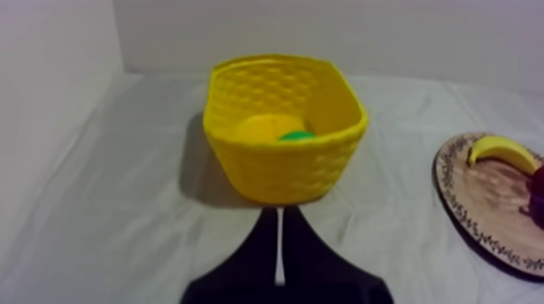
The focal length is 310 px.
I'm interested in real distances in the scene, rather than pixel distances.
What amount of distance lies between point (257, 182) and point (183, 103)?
31.3 cm

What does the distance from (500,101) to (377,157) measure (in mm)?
488

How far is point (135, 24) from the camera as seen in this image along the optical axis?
622 mm

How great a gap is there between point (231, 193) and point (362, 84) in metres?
0.417

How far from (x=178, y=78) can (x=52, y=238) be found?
0.456 meters

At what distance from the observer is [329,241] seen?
1.150 ft

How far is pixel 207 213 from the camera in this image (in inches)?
14.99

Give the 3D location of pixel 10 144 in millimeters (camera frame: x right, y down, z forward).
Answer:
(-368, -14, 327)

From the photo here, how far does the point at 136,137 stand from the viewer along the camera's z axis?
1.652ft

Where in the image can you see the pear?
[296, 136]

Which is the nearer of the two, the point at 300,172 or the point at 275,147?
the point at 275,147

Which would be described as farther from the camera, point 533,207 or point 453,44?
point 453,44

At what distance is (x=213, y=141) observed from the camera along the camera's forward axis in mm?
330

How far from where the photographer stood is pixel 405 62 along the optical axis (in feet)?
2.231

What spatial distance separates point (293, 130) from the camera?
0.522 meters

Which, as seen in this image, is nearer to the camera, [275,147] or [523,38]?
[275,147]

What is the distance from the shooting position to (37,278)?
28.0 centimetres

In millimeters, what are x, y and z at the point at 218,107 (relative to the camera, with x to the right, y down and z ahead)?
(-78, -69, 446)
